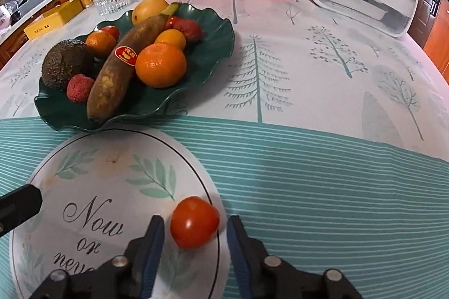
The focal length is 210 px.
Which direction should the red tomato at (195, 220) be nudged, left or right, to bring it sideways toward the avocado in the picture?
Left
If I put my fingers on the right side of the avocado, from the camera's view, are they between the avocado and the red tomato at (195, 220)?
Yes
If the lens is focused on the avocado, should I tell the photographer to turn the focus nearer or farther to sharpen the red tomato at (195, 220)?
Nearer
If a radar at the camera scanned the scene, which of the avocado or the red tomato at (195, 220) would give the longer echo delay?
The avocado
